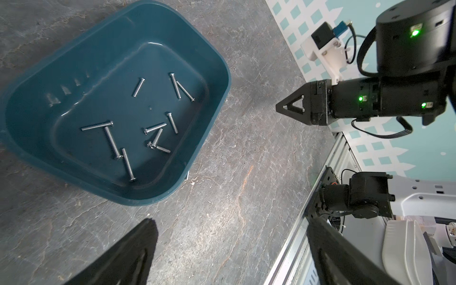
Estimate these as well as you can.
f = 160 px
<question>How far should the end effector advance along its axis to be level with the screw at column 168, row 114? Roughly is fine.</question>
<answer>0.18 m.</answer>
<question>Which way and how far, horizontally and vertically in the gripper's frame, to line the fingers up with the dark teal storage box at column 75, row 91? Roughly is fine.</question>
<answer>Left: 0.19 m, up: 0.05 m.</answer>
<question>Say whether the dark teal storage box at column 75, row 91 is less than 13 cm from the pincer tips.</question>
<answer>No.</answer>
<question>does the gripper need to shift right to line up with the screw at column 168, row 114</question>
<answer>No.</answer>
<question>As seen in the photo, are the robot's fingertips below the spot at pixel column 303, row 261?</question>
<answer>No.</answer>
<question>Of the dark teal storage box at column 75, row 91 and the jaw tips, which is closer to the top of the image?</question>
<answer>The dark teal storage box at column 75, row 91.</answer>
